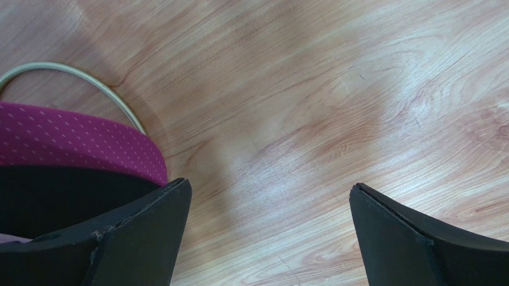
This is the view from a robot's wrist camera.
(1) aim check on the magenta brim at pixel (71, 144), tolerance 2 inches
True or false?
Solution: false
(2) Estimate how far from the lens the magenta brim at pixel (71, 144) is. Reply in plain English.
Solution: About 5.0 inches from the camera.
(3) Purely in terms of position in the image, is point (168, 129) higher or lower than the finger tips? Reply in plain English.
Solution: Point (168, 129) is higher in the image.
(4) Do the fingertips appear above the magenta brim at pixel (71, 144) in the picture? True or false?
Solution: False.
